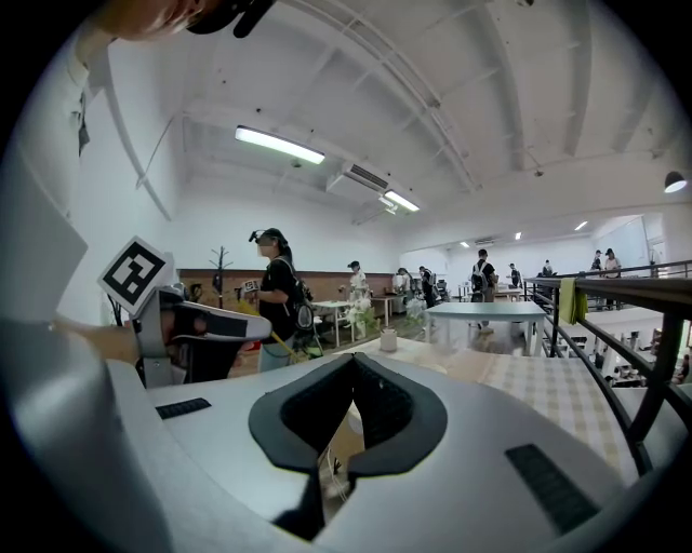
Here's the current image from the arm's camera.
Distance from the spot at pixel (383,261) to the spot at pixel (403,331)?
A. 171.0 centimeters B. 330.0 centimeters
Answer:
A
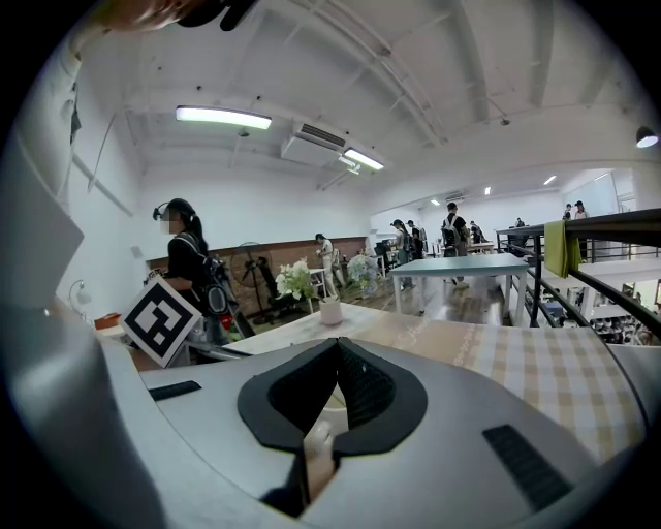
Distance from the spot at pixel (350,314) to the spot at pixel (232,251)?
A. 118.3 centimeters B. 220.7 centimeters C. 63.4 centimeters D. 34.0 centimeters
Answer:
B
